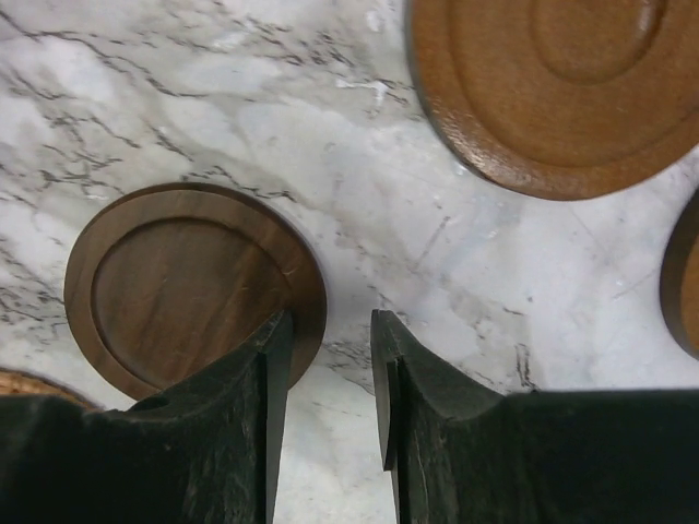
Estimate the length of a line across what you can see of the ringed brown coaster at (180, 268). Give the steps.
Actual size ≈ 8.7 cm
Edges: (66, 299), (321, 277)
Size in pixels = sqrt((321 - 66)^2 + (299 - 277)^2) = 256 px
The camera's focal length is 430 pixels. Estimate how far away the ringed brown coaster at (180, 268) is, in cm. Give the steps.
Depth = focal length * actual size / size in pixels = 430 * 8.7 / 256 = 14.6 cm
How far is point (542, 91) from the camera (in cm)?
12.9
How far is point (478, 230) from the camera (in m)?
0.152
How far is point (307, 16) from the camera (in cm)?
12.5
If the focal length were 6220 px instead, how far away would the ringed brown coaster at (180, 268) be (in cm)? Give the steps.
Depth = focal length * actual size / size in pixels = 6220 * 8.7 / 256 = 211.4 cm
